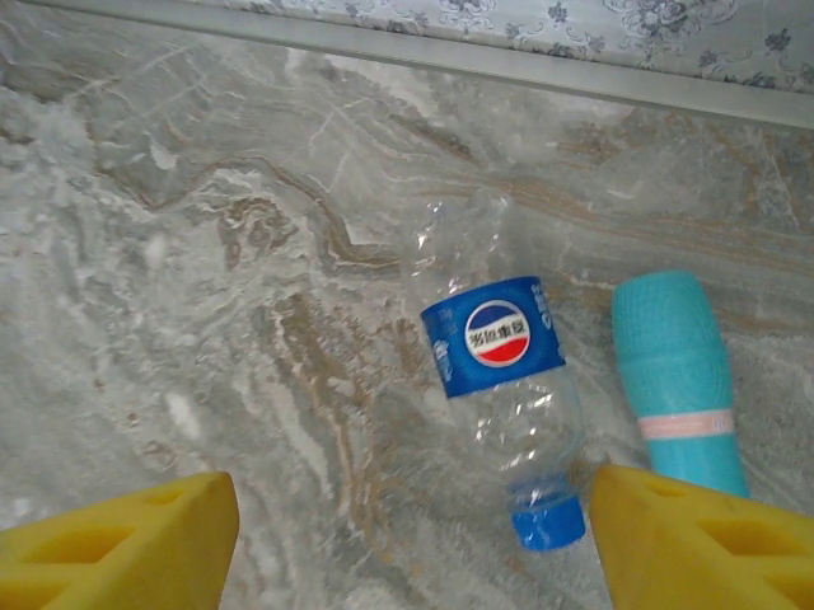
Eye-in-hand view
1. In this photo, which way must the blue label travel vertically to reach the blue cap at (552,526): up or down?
down
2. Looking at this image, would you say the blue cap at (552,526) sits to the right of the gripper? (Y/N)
Y
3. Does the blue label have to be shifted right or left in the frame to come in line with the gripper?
left
